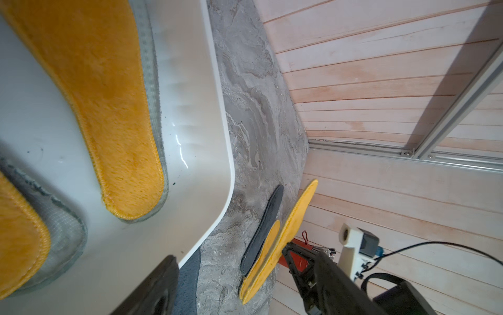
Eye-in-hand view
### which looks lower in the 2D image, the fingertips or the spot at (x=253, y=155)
In the 2D image, the fingertips appear lower than the spot at (x=253, y=155).

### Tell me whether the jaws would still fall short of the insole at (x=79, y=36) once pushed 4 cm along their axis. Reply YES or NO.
YES

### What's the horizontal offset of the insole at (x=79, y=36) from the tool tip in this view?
Roughly 0.114 m left for the insole at (x=79, y=36).

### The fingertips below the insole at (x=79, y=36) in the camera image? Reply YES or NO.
YES.

